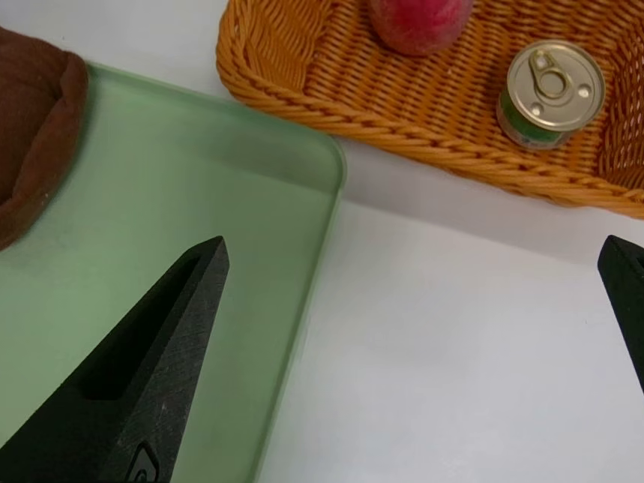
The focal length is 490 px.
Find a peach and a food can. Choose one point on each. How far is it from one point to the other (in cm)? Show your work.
Peach: at (417, 25), depth ≈ 30.9 cm
Food can: at (550, 98), depth ≈ 32.2 cm
Gap in the image plane ≈ 9.9 cm
Depth gap = 32.2 − 30.9 = 1.3 cm
Total distance = √(gap in the image plane² + depth gap²) = √(9.9² + 1.3²) = 10.0 cm
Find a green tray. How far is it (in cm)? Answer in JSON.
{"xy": [197, 169], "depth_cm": 33.8}
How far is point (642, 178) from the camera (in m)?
0.310
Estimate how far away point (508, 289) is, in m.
0.346
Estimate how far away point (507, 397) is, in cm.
33.0
